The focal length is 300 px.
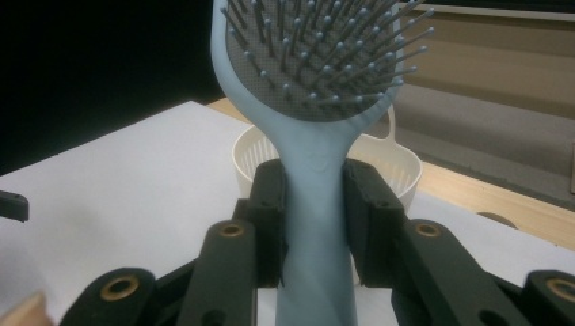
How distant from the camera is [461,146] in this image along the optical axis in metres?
1.65

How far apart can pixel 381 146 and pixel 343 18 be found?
0.19m

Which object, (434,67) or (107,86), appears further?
(434,67)

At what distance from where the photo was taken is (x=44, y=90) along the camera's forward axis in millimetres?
546

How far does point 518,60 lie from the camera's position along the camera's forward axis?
1.22m

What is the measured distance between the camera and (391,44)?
0.10 metres

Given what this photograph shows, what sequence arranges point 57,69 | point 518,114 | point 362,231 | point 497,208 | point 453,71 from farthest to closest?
point 518,114 > point 453,71 > point 57,69 > point 497,208 > point 362,231

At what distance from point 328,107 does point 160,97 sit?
30.78 inches

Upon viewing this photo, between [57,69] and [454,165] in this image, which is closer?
[57,69]

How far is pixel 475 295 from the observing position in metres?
0.05

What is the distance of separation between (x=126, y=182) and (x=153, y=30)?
1.670 ft

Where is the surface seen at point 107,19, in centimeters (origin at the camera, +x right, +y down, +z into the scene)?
(-38.7, -30.8, 63.1)

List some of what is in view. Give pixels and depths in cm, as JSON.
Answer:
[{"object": "hairbrush handle", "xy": [313, 204], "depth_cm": 9.2}, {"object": "basket", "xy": [400, 167], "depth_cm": 26.0}]

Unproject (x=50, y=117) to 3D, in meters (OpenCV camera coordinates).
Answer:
(-0.453, -0.087, 0.561)

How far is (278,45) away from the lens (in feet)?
0.31

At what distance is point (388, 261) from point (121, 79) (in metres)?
0.76

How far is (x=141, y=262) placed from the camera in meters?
0.29

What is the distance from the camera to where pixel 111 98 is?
0.66 meters
